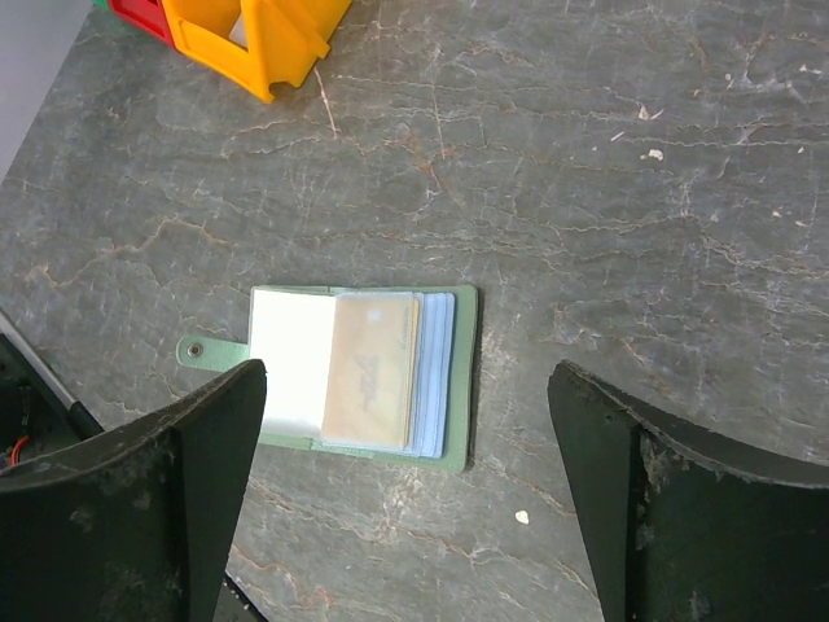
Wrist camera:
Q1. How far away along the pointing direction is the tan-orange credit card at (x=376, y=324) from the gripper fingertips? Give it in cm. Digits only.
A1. 10.4

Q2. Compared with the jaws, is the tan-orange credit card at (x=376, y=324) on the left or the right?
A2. left

